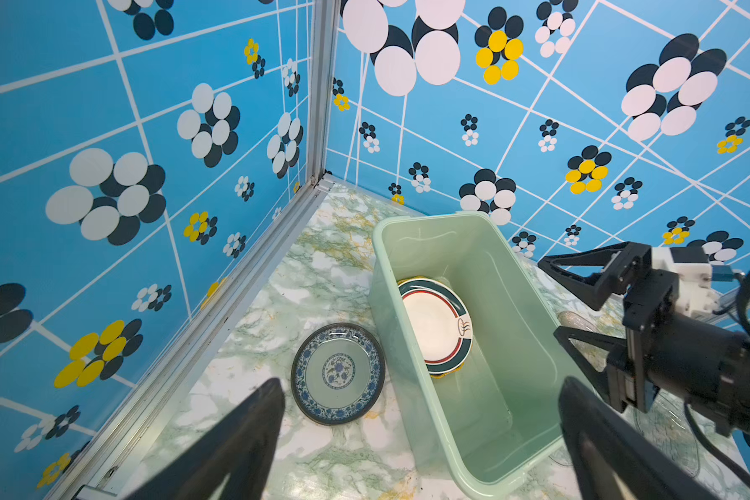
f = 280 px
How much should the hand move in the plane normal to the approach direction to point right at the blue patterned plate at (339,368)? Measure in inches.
Left: 5.2 inches, then down: 12.9 inches
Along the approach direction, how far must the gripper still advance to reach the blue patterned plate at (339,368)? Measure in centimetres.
Roughly 27.5 centimetres
